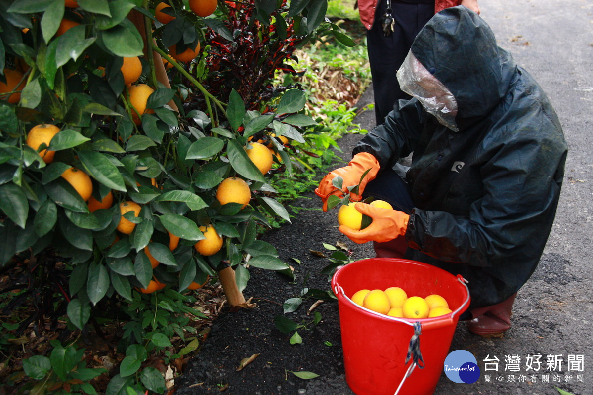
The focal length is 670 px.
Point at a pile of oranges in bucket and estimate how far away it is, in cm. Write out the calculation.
Location: (401, 303)
Edges: (350, 297), (450, 309)
Apparent size = sqrt((450 - 350)**2 + (309 - 297)**2) = 101 px
True size ~ 25.9 cm
Distance = focal length * true size / apparent size = 670 * 25.9 / 101 = 171.8 cm
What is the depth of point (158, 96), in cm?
148.6
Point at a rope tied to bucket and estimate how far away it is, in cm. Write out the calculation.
Location: (415, 347)
Edges: (416, 321), (416, 365)
Apparent size = 365 - 321 = 44 px
True size ~ 10.2 cm
Distance = focal length * true size / apparent size = 670 * 10.2 / 44 = 155.3 cm
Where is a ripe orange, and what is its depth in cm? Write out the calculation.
Location: (139, 100)
Edges: (137, 124), (140, 83)
Apparent size = sqrt((140 - 137)**2 + (124 - 83)**2) = 41 px
True size ~ 9.0 cm
Distance = focal length * true size / apparent size = 670 * 9.0 / 41 = 147.1 cm
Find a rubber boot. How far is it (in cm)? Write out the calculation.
Location: (492, 319)
Edges: (470, 331), (516, 295)
Apparent size = sqrt((516 - 470)**2 + (331 - 295)**2) = 58 px
True size ~ 16.7 cm
Distance = focal length * true size / apparent size = 670 * 16.7 / 58 = 192.9 cm
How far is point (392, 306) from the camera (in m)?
1.777
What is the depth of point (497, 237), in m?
1.697
